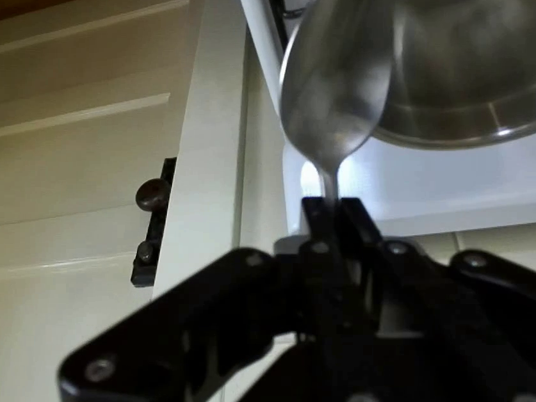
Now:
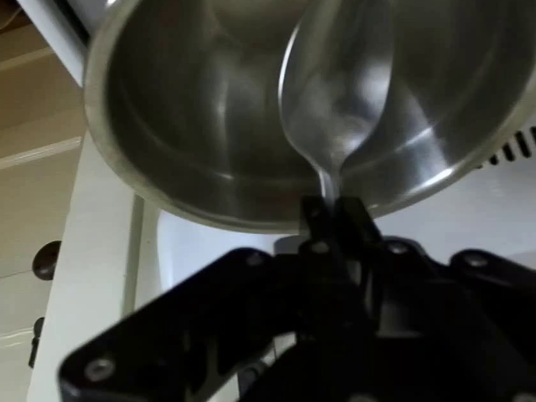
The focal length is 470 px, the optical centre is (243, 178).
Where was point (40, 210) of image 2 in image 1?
[132, 155]
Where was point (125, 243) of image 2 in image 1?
[232, 178]
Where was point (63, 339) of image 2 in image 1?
[181, 251]
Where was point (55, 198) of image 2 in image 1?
[146, 145]
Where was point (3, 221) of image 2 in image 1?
[99, 162]
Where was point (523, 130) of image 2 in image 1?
out of view
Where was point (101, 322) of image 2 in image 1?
[214, 240]
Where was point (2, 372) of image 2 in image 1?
[105, 286]
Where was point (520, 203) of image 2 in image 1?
out of view
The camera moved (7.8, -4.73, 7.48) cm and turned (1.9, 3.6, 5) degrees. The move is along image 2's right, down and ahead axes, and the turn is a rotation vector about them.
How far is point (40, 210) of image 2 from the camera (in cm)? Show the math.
In image 1: (132, 155)
Lens distortion: small
Corrected for the turn = (132, 155) rotated by (-1.9, -3.6, -5) degrees = (100, 182)
Parallax in x = 100 - 40 = 60 px
Pixels from centre = 100 - 243 = -143 px
Depth = (focal length * move right - pixels from centre * move ahead) / parallax = (470 * 7.8 - (-143) * 7.48) / 60 = (3666 - (-1069.64)) / 60 = 4735.64 / 60 = 78.9 cm
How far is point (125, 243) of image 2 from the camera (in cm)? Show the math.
In image 1: (232, 178)
Lens distortion: small
Corrected for the turn = (232, 178) rotated by (-1.9, -3.6, -5) degrees = (203, 196)
Parallax in x = 203 - 125 = 78 px
Pixels from centre = 203 - 243 = -40 px
Depth = (focal length * move right - pixels from centre * move ahead) / parallax = (470 * 7.8 - (-40) * 7.48) / 78 = (3666 - (-299.2)) / 78 = 3965.2 / 78 = 50.8 cm
